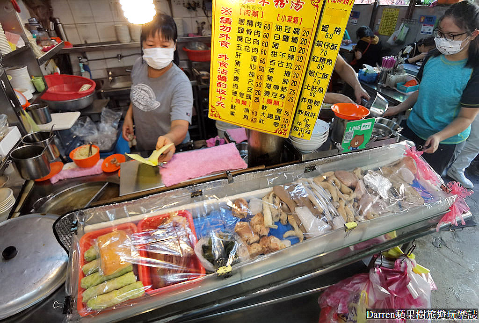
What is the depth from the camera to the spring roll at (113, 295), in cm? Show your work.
Edge pixels: (86, 307), (144, 287)
Real size across the line of sight ≈ 28.7 cm
Apparent size = √((144 - 86)² + (307 - 287)²) = 61 px
Focal length ≈ 240 px
Depth = focal length × real size / apparent size = 240 × 28.7 / 61 = 112.9 cm
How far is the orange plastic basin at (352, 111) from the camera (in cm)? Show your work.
Edge pixels: (332, 111), (369, 111)
Real size across the line of sight ≈ 32.4 cm
Apparent size = 369 - 332 = 37 px
Depth = focal length × real size / apparent size = 240 × 32.4 / 37 = 210.2 cm
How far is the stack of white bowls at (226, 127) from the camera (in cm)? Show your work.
Edge pixels: (215, 121), (238, 127)
Real size across the line of sight ≈ 40.0 cm
Apparent size = √((238 - 215)² + (127 - 121)²) = 24 px
Depth = focal length × real size / apparent size = 240 × 40.0 / 24 = 400.0 cm
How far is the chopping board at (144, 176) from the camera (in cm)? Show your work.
Edge pixels: (119, 184), (164, 184)
Real size across the line of sight ≈ 33.1 cm
Apparent size = 164 - 119 = 45 px
Depth = focal length × real size / apparent size = 240 × 33.1 / 45 = 176.5 cm
